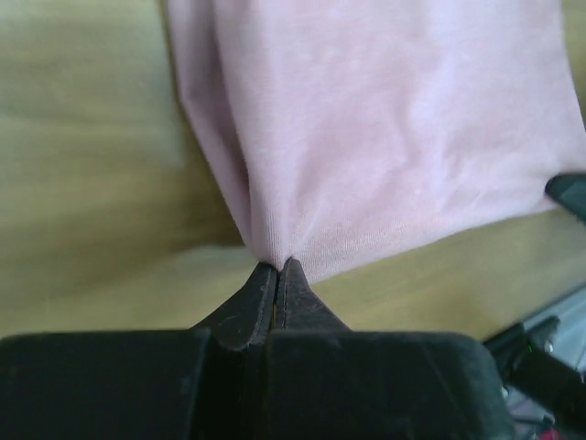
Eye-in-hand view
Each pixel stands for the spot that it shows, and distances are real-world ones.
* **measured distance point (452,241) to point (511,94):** 11.4 centimetres.
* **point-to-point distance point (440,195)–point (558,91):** 13.7 centimetres.
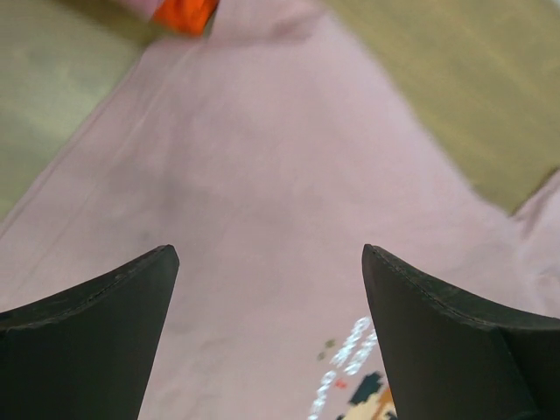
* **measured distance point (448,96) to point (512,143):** 10.3 centimetres.
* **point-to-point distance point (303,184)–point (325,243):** 5.6 centimetres.
